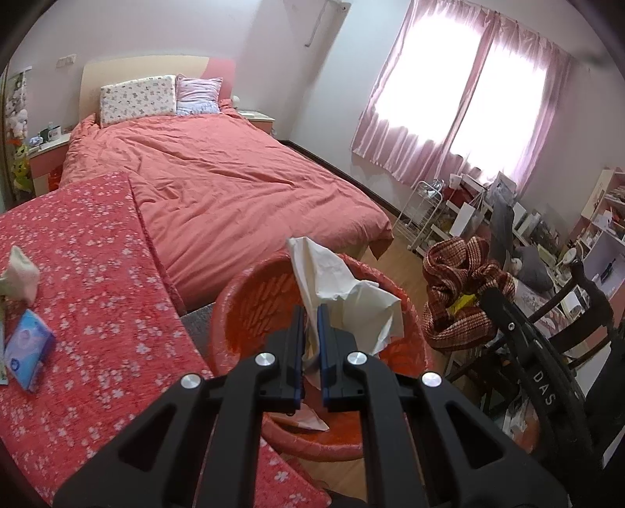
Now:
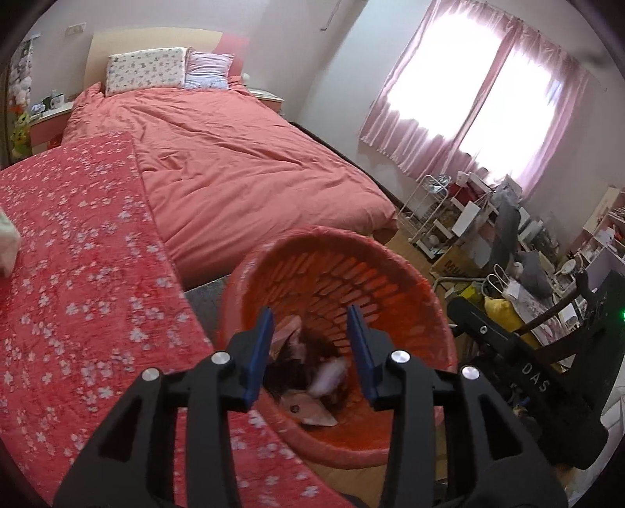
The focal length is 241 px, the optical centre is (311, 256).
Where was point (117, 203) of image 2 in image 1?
[120, 241]
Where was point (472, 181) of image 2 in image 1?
[465, 182]
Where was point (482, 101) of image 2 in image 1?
[468, 101]
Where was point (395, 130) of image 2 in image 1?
[385, 139]
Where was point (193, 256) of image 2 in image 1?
[193, 281]
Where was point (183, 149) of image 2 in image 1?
[179, 179]
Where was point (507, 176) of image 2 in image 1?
[499, 173]
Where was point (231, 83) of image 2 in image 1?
[221, 107]
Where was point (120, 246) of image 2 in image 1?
[125, 279]
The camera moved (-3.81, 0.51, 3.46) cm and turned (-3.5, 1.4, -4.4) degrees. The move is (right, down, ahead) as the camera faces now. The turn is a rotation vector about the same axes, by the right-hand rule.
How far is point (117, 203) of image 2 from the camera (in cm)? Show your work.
Match in image 1: (120, 241)
Lens distortion: too large to triangulate
Depth ≈ 19.0 cm
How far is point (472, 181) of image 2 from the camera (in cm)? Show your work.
Match in image 1: (465, 182)
Lens distortion: too large to triangulate
Depth ≈ 150.8 cm
